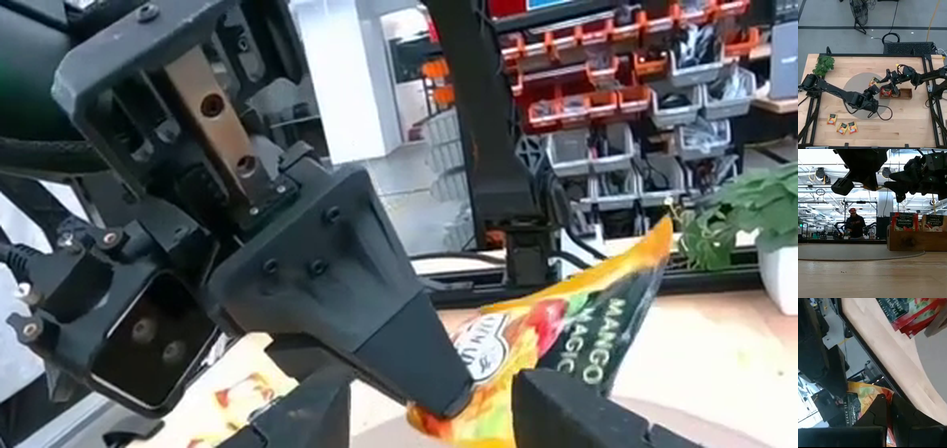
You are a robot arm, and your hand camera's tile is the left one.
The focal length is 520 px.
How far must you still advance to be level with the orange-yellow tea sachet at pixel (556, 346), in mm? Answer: Approximately 35 mm.
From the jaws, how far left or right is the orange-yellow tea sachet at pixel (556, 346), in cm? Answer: Roughly 3.9 cm to the right.
